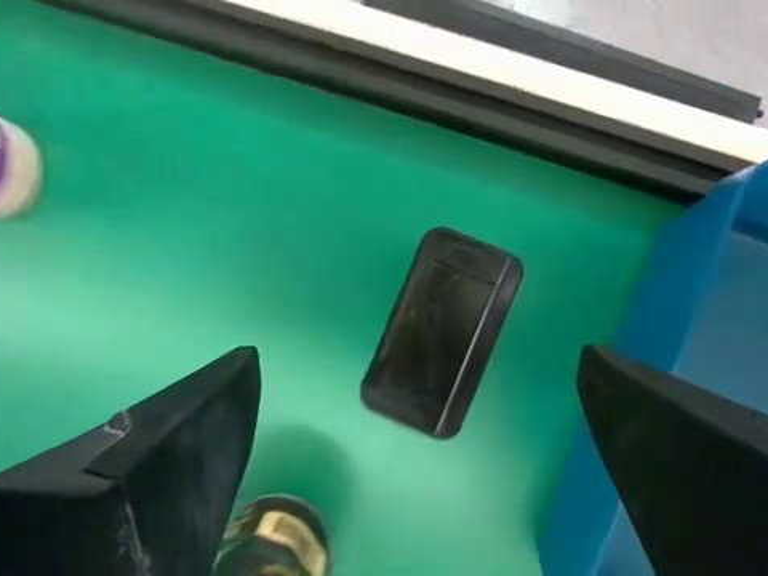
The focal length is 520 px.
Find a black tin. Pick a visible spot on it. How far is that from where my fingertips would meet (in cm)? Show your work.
Where the fingertips would meet: pixel (434, 373), depth ≈ 10.9 cm
Black tin: pixel (444, 333), depth ≈ 14.9 cm
Forward = object depth - fingertip depth = 14.9 - 10.9 = 4.0 cm
Right of the fingertips ≈ 0.7 cm
Down from the fingertips ≈ -0.4 cm
Total distance = √(forward² + right² + down²) = √(4.0² + 0.7² + (-0.4)²) = 4.1 cm
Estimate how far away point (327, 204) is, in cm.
23.4
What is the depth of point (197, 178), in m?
0.237
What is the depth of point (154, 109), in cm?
23.8
